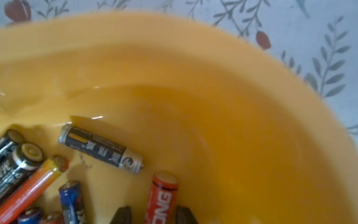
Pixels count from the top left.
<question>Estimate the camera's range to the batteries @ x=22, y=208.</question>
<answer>0.081 metres</answer>
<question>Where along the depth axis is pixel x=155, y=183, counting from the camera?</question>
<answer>0.091 metres</answer>
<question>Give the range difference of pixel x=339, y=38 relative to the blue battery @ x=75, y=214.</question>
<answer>0.026 metres</answer>
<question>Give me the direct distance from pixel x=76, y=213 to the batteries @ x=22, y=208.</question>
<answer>0.028 metres</answer>
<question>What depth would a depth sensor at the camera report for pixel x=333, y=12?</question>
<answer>0.110 metres</answer>
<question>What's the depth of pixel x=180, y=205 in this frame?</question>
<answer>0.100 metres</answer>
